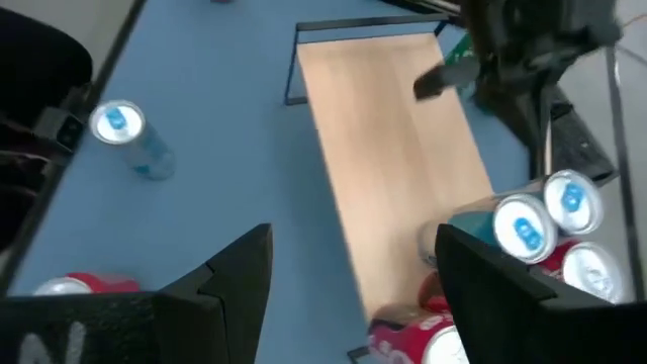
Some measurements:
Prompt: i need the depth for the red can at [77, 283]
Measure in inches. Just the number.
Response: 12.2

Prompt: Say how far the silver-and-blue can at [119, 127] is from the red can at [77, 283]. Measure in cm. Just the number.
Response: 16.1

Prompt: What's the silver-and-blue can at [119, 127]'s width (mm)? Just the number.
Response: 47

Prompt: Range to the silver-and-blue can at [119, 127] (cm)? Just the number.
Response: 34.6

